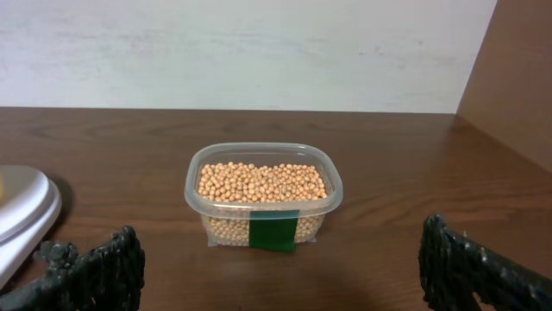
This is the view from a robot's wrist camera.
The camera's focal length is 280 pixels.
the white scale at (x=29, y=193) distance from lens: 29.5 cm
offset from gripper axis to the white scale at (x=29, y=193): left by 26.1 cm, down by 8.9 cm
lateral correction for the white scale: left
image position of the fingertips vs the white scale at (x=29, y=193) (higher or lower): lower
